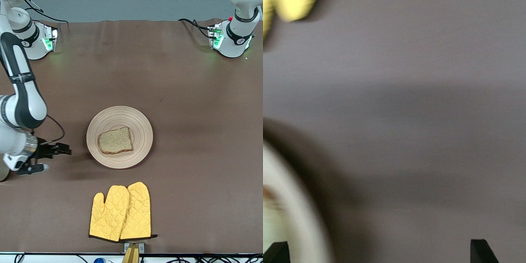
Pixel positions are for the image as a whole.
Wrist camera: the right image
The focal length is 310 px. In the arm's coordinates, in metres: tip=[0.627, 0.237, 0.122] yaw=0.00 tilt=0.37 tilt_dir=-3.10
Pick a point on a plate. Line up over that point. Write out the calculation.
Plate: pixel (308, 216)
Going straight down, the gripper lands at: (435, 184)
Error right in the picture ≈ -0.122 m
Error up in the picture ≈ -0.039 m
Picture right, in the arm's axes = (cos(yaw), sin(yaw)) = (cos(0.00), sin(0.00)) = (1.000, 0.000)
Picture up, in the arm's axes = (-sin(yaw), cos(yaw)) = (0.000, 1.000)
Move = error right × picture right + error up × picture up = -0.122 × (1.000, 0.000) + (-0.039) × (0.000, 1.000) = (-0.122, -0.039) m
Goal = tip + move = (0.627, 0.237) + (-0.122, -0.039) = (0.505, 0.198) m
Length of the move = √((-0.122)² + (-0.039)²) = 0.128 m
Lined up before moving (within 0.02 m)? 0.128 ≥ 0.02, so no
